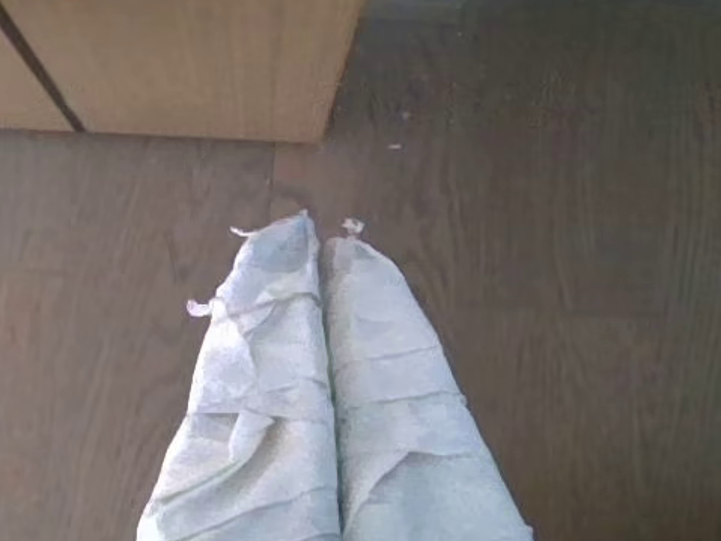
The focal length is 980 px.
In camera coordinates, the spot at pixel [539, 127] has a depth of 669 mm.
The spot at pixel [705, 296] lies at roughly 673 mm from the camera.
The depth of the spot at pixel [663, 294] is 669 mm.
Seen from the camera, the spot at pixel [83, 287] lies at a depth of 625 mm.
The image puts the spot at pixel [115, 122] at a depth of 595 mm.
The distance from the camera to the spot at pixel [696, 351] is 669 mm.
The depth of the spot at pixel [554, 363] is 658 mm.
